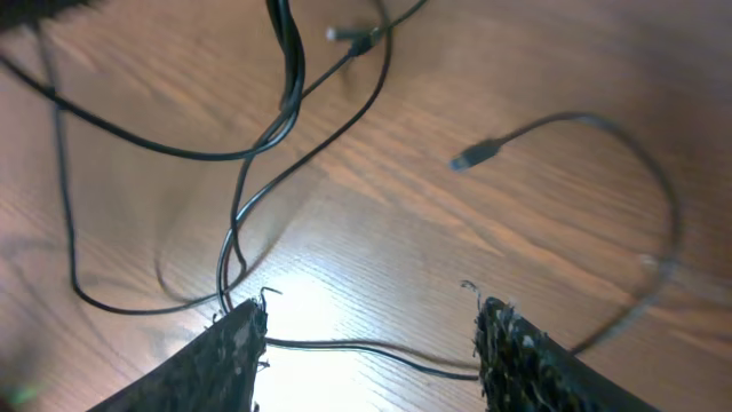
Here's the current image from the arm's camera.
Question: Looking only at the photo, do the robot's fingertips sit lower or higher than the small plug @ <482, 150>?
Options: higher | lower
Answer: lower

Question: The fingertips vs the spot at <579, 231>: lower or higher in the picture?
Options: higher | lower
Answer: lower

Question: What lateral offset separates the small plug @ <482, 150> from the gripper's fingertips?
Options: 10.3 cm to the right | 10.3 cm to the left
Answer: 10.3 cm to the right

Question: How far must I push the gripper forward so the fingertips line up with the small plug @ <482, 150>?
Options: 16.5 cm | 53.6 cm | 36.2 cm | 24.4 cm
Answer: 24.4 cm

